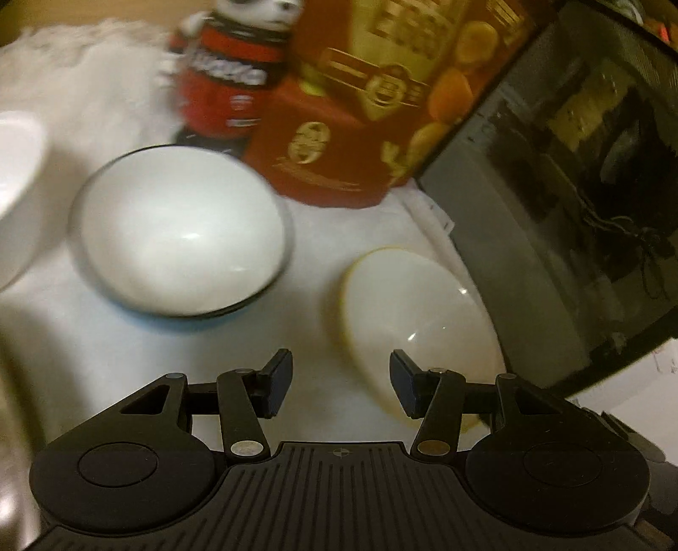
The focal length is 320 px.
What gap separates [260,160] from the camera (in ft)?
0.968

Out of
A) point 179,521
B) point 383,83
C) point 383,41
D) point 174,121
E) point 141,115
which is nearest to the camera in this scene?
point 179,521

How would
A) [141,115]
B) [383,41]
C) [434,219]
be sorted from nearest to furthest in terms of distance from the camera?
[383,41]
[141,115]
[434,219]

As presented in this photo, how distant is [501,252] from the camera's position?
0.324 m

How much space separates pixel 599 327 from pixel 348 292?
9.39 inches

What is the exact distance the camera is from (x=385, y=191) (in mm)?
382

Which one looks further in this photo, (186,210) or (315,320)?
(315,320)

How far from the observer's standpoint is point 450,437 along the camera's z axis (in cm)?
6.3

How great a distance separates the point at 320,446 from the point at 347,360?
198mm

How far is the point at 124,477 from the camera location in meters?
0.042

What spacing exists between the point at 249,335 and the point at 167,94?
0.913 feet

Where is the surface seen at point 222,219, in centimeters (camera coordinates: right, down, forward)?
(-8.9, -4.4, 22.5)

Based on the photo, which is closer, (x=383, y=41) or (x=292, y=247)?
(x=383, y=41)

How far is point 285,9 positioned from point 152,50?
7.11 inches

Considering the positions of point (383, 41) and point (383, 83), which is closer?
point (383, 41)

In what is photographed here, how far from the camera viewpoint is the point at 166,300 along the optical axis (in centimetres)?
20.7

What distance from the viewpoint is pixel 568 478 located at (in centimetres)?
4.1

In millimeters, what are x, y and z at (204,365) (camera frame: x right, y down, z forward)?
(-93, 61, 197)

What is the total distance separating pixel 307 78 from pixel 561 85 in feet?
0.959

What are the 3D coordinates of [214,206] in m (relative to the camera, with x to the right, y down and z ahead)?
(-0.094, -0.053, 0.219)

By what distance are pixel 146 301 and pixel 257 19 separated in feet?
0.742

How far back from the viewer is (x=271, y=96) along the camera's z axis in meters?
0.243

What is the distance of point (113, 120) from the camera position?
23.3 cm
